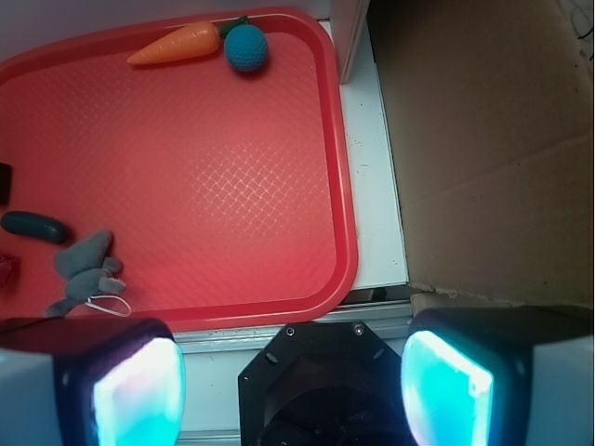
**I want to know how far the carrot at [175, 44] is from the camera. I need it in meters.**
0.288

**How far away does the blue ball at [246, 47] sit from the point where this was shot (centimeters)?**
27.4

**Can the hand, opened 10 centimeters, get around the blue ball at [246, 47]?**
Yes

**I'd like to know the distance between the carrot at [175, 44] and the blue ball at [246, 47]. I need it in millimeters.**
74

